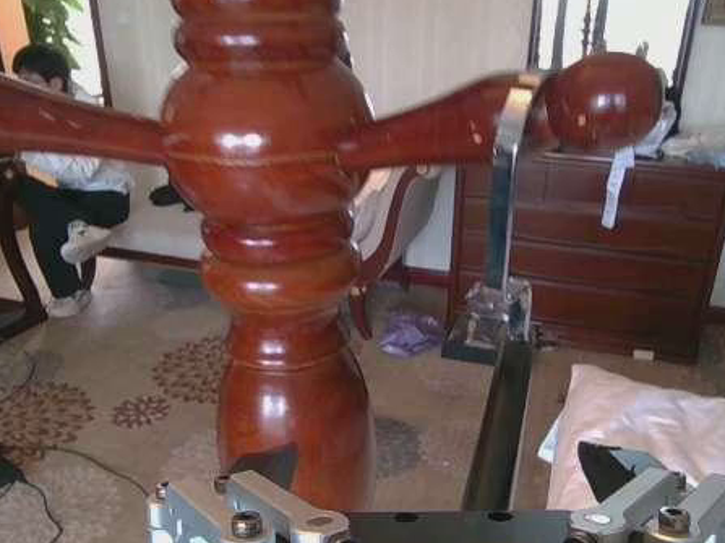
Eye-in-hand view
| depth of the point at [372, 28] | 3.26 m. |
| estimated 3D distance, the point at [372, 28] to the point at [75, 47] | 1.81 m. |
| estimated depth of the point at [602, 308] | 2.85 m. |
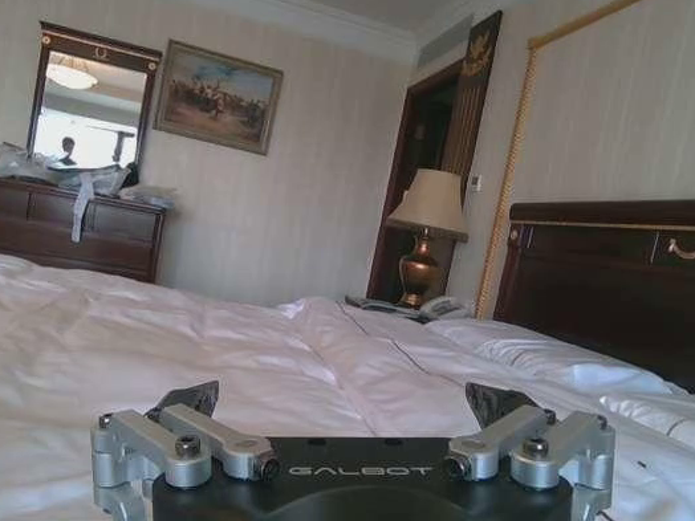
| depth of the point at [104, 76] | 3.37 m. |
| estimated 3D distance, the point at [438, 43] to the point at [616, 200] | 2.25 m. |
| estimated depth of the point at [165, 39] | 3.51 m. |
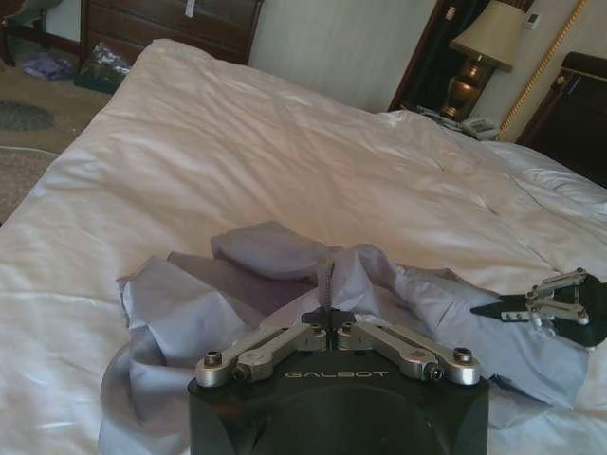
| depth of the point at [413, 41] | 3.60 m. |
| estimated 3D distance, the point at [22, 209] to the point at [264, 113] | 0.77 m. |
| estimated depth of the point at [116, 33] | 2.64 m. |
